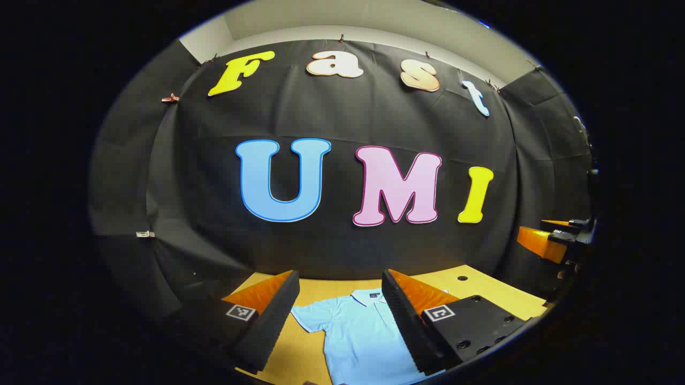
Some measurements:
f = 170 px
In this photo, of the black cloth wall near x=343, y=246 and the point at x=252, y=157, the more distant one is the black cloth wall near x=343, y=246.
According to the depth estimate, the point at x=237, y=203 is 52 cm from the camera.
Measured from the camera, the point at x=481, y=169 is 58 cm away.
